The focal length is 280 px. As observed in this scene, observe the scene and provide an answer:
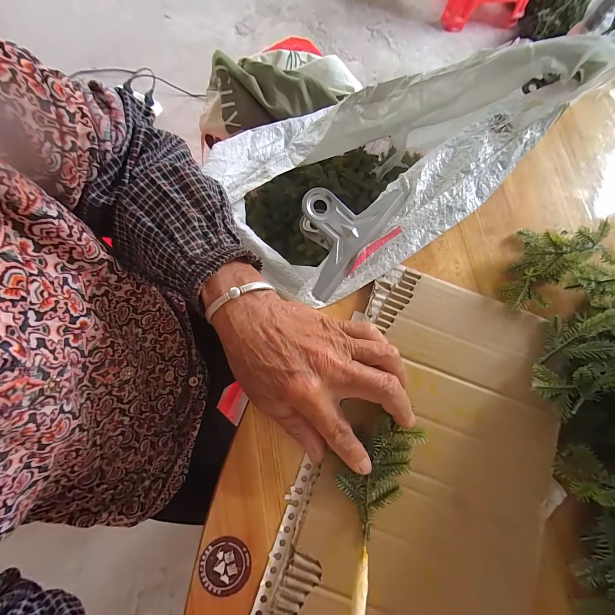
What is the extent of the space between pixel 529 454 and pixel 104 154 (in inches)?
15.41

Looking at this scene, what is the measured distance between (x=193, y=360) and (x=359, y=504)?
0.870ft

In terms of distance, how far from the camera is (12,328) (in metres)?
0.160

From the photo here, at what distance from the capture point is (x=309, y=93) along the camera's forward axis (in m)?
0.525

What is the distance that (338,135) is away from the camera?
1.445ft

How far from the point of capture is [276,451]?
0.696 feet

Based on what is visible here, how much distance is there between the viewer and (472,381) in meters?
0.224

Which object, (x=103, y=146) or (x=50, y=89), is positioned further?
(x=103, y=146)

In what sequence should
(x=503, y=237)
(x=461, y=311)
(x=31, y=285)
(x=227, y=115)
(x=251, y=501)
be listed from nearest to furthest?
(x=31, y=285)
(x=251, y=501)
(x=461, y=311)
(x=503, y=237)
(x=227, y=115)

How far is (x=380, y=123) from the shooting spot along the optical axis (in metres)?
0.424

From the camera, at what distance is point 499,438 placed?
0.216 meters

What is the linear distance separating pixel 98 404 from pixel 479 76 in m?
0.530

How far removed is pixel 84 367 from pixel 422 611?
29.7 cm

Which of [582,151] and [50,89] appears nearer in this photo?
[50,89]

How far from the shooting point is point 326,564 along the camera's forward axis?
19.3 cm

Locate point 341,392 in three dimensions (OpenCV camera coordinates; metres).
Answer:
(0.023, 0.056, 0.187)

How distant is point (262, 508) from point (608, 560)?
232 mm

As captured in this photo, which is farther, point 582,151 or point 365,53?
point 365,53

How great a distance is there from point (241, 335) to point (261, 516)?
5.11 inches

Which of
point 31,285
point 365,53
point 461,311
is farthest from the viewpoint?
point 365,53

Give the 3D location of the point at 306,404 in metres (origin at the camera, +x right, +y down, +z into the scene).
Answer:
(0.000, 0.059, 0.173)

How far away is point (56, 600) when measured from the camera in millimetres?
214

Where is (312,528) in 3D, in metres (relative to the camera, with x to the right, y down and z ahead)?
(0.004, 0.154, 0.197)
